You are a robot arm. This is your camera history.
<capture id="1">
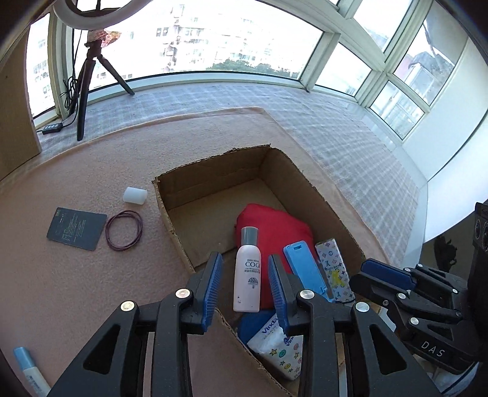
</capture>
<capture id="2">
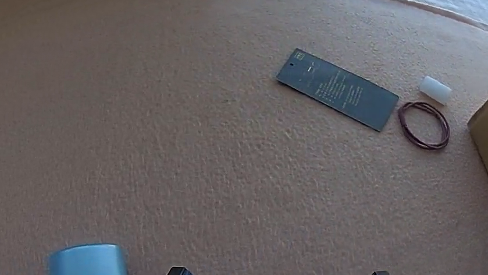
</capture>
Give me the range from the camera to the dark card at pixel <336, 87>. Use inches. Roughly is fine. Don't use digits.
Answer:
eleven inches
